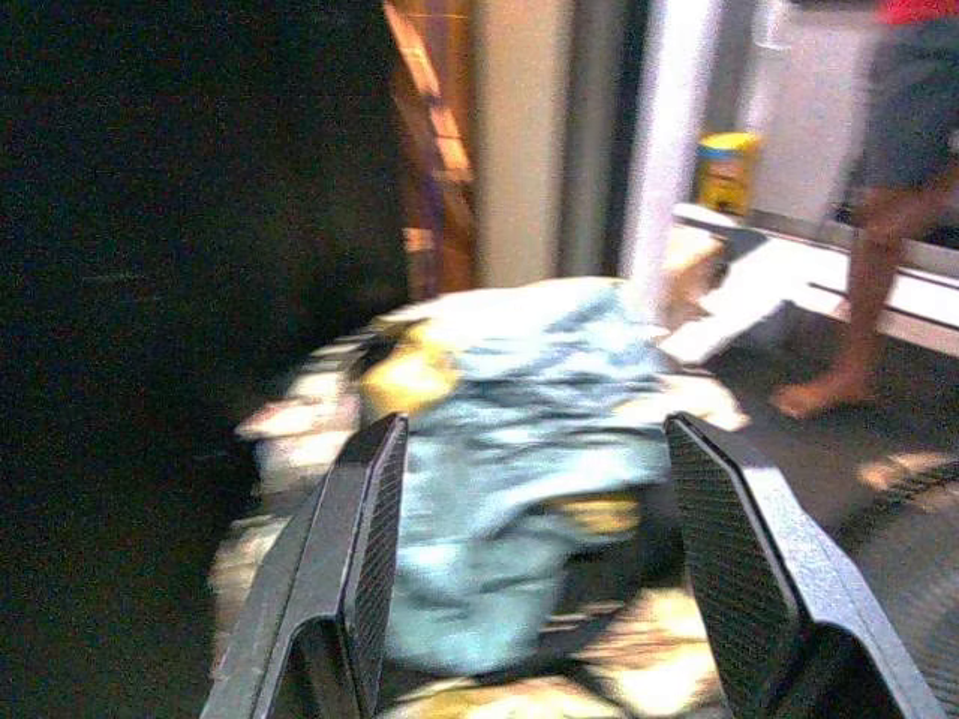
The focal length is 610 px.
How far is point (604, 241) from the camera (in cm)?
119.9
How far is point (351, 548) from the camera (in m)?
0.07
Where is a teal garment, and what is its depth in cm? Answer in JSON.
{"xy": [528, 433], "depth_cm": 34.6}
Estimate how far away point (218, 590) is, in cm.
35.5
